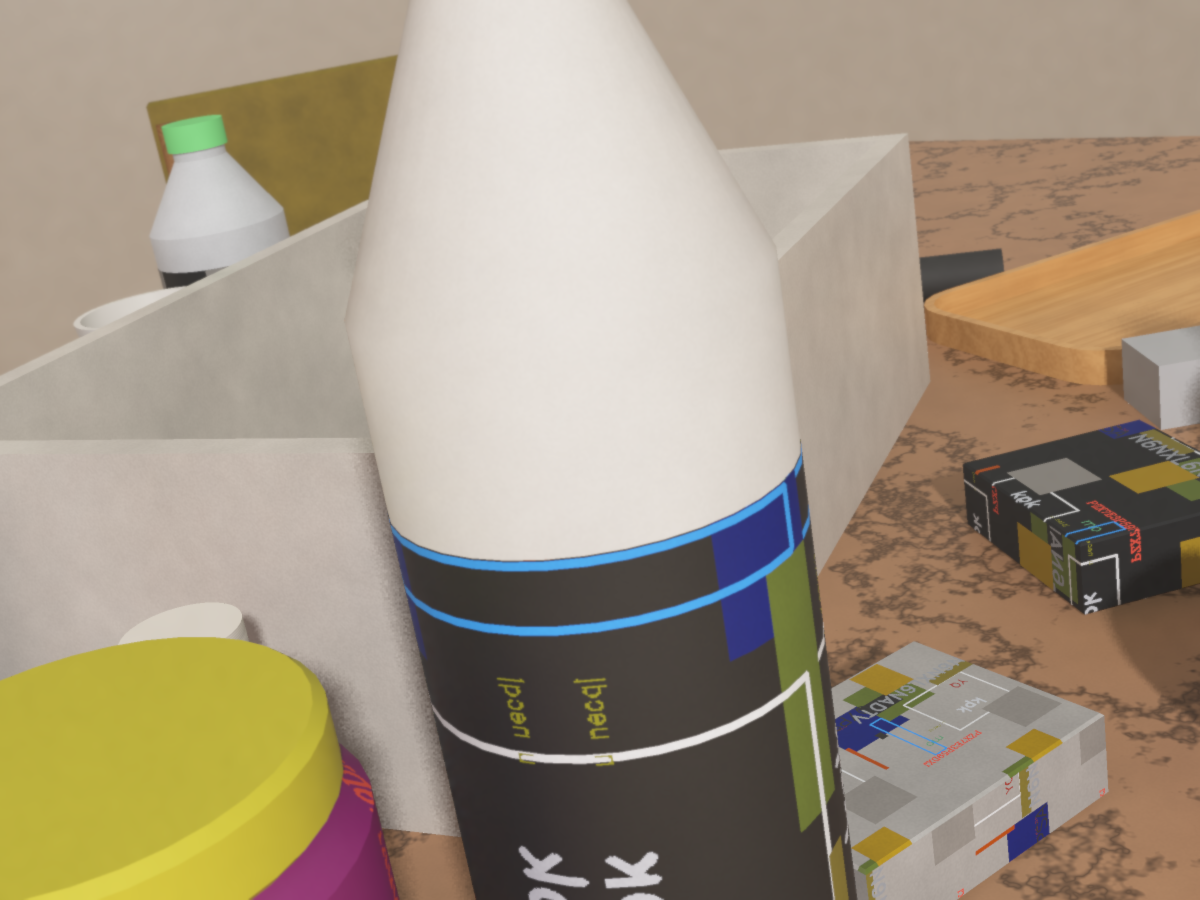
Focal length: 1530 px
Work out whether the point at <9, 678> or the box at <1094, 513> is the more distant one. The box at <1094, 513>
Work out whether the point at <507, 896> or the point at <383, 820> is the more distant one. The point at <383, 820>
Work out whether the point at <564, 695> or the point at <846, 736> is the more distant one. The point at <846, 736>
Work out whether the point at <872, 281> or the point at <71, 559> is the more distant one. The point at <872, 281>
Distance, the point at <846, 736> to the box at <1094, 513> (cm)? Around 15.2 cm
